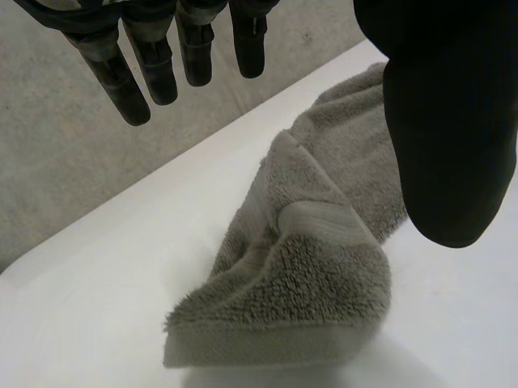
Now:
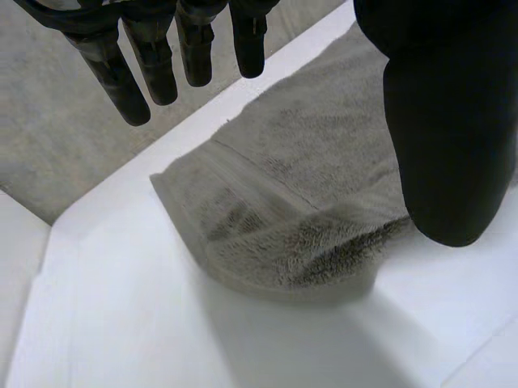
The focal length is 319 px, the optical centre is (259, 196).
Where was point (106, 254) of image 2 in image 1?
[39, 303]
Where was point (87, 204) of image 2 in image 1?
[37, 254]
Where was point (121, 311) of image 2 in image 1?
[34, 359]
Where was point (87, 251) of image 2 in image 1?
[23, 301]
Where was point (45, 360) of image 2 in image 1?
out of view
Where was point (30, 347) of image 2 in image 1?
out of view
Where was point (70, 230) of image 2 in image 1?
[14, 280]
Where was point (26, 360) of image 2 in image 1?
out of view
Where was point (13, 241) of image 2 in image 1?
out of view
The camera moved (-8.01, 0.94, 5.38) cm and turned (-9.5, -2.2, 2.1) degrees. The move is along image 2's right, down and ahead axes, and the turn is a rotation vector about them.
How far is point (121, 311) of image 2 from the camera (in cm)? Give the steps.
Match in image 1: (34, 359)
Lens distortion: small
Corrected for the turn = (34, 359) rotated by (9.5, 2.2, -2.1) degrees = (71, 301)
Parallax in x = 71 - 121 = -50 px
Pixels from centre = 71 - 259 = -188 px
Depth = (focal length * move right - pixels from centre * move ahead) / parallax = (319 * (-8.01) - (-188) * 5.38) / (-50) = (-2555.19 - (-1011.44)) / (-50) = -1543.75 / (-50) = 30.9 cm
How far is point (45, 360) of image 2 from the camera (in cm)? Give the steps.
Match in image 1: out of view, so can't triangulate
Depth ~ 30.4 cm
